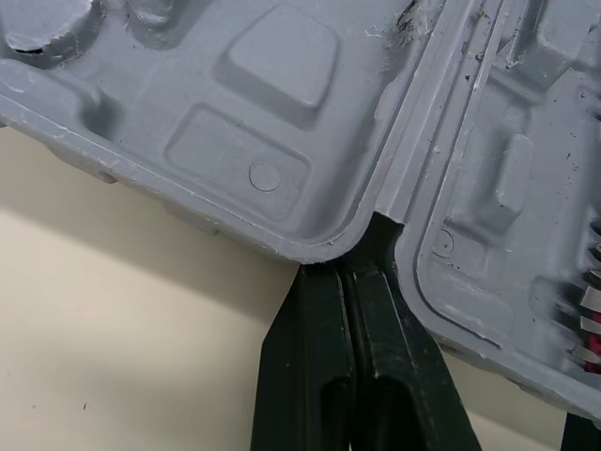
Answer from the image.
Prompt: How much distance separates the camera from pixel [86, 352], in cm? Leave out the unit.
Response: 8.1

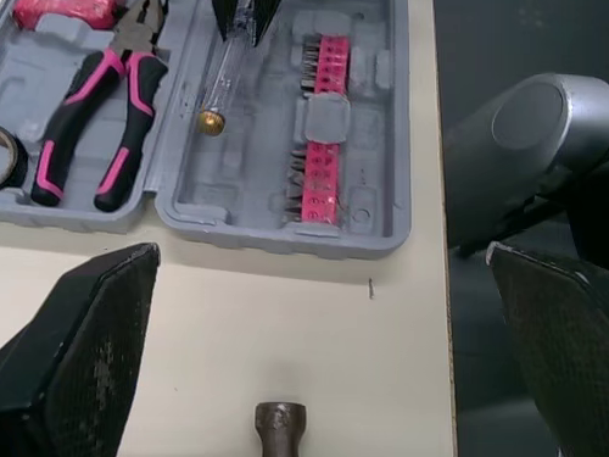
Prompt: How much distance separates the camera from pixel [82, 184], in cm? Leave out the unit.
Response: 24.5

